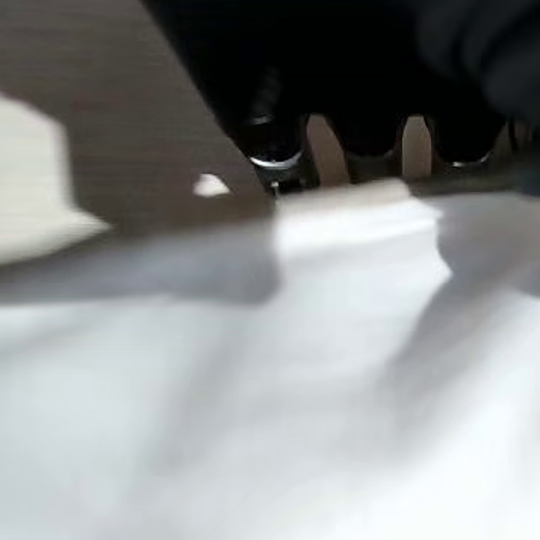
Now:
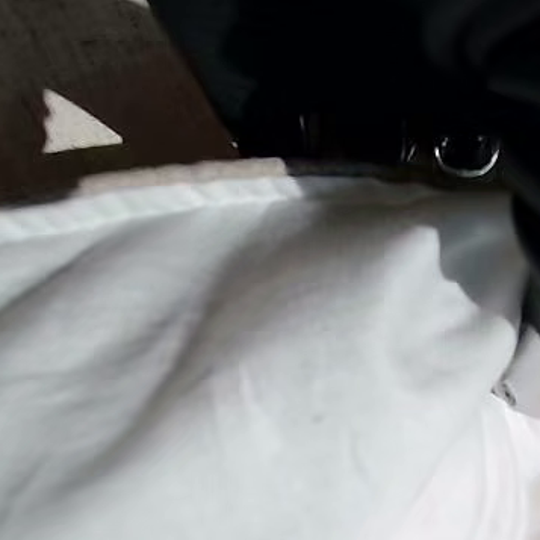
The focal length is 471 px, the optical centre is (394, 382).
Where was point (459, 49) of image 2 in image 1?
on the gripper
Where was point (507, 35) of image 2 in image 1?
on the gripper
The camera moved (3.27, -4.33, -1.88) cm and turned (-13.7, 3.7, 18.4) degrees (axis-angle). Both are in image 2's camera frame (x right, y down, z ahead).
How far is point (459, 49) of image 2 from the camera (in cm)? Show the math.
Match in image 1: it moves with the camera, so can't triangulate
Depth ≈ 7.5 cm
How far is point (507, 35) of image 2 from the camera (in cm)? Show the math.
Match in image 1: it moves with the camera, so can't triangulate
Depth ≈ 6.7 cm
